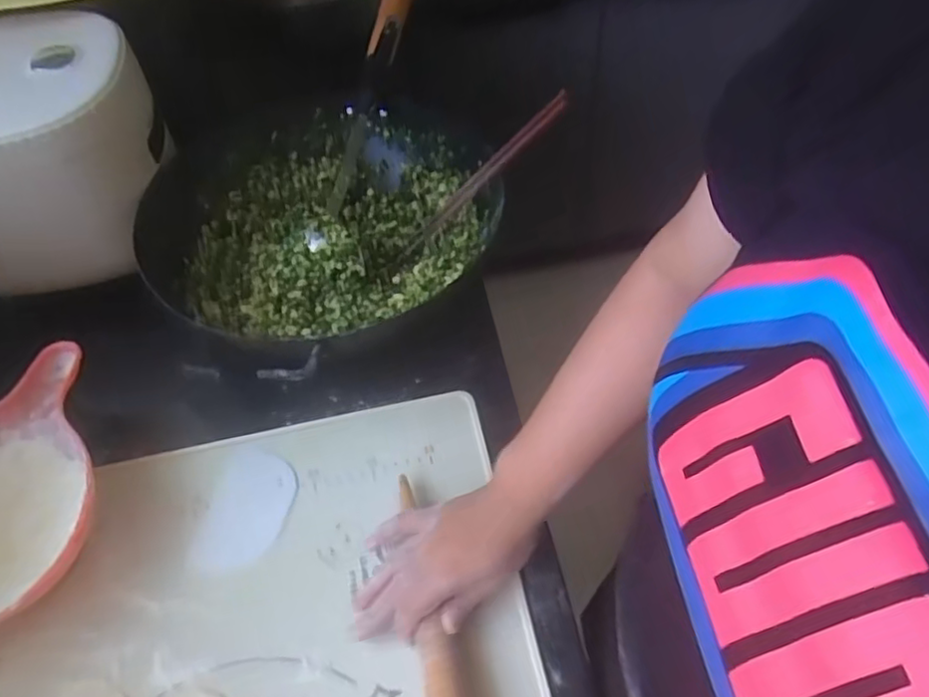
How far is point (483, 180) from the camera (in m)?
0.618
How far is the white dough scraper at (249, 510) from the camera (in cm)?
54.3
